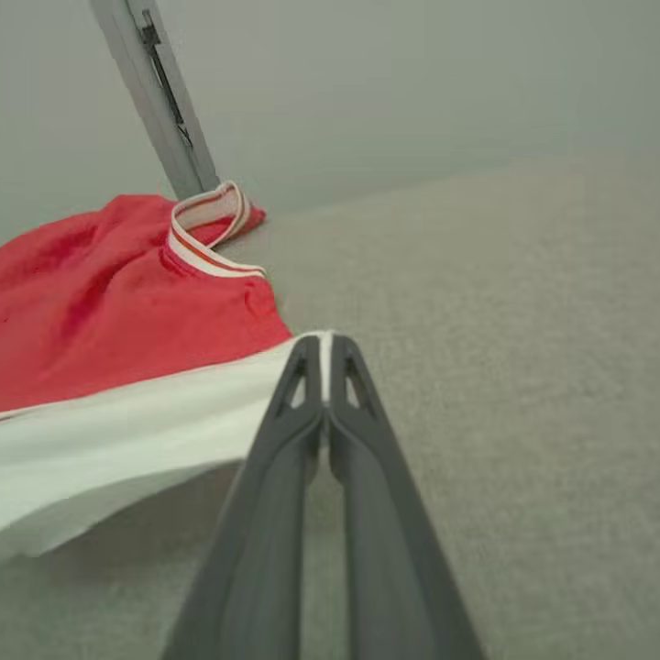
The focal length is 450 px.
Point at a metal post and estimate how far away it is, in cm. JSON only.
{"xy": [154, 91], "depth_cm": 54.5}
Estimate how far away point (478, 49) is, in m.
0.526
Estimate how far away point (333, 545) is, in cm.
13.7
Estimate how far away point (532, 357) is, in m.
0.179
